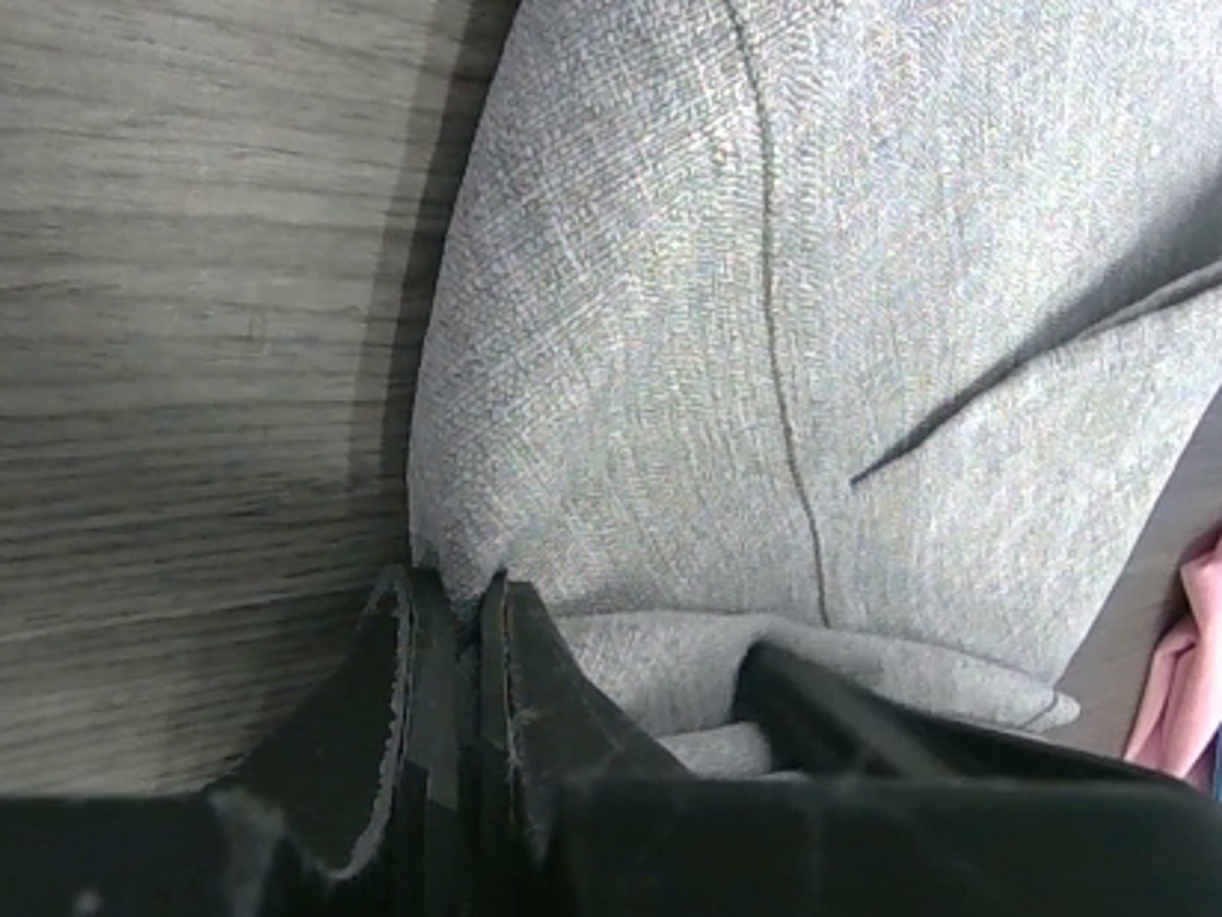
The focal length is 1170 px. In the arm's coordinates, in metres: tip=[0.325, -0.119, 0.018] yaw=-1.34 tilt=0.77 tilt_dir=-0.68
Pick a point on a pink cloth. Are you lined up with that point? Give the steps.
Pink cloth: at (1193, 669)
Spot straight below the gripper: (437, 579)
Error right in the image ≈ 0.286 m
Error up in the image ≈ -0.135 m
Image right, in the arm's axes = (cos(yaw), sin(yaw)) = (cos(-1.34), sin(-1.34)) = (0.229, -0.973)
Image up, in the arm's axes = (-sin(yaw), cos(yaw)) = (0.973, 0.229)
Move = error right × image right + error up × image up = 0.286 × (0.229, -0.973) + (-0.135) × (0.973, 0.229) = (-0.066, -0.309) m
Goal = tip + move = (0.325, -0.119) + (-0.066, -0.309) = (0.259, -0.428) m
Length of the move = √((-0.066)² + (-0.309)²) = 0.316 m
Lined up (within 0.02 m)? 0.316 ≥ 0.02, so no
